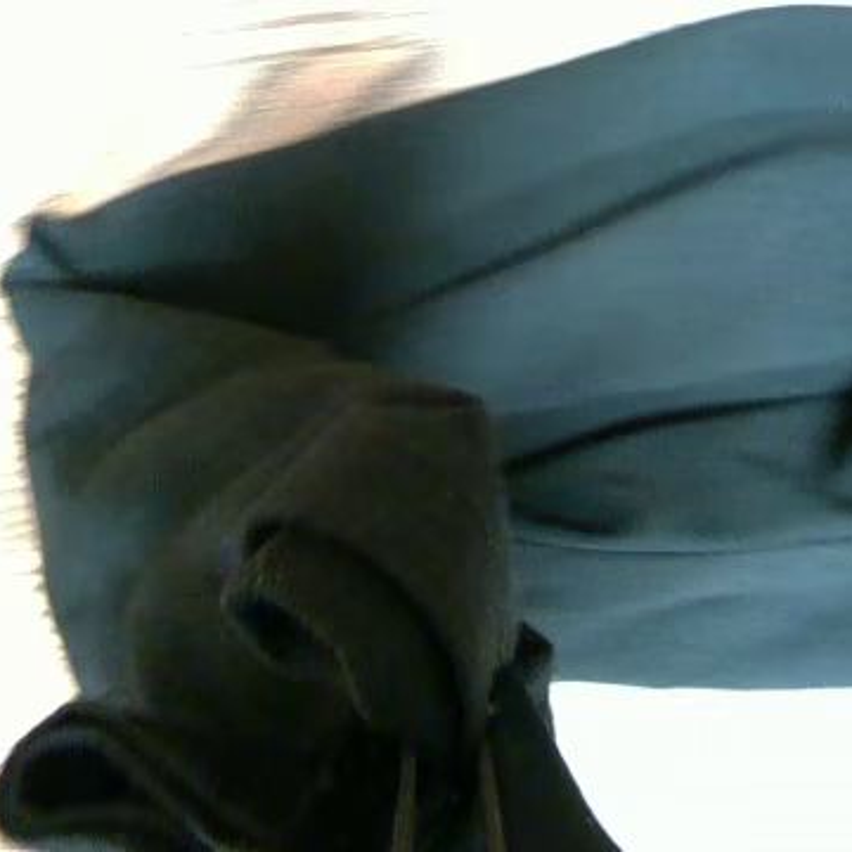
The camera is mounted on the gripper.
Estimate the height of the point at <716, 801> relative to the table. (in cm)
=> Its height is 0.0 cm.
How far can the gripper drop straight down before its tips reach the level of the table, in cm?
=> The tips are 11.3 cm up.
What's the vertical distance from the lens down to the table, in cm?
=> The camera is at 19.0 cm.
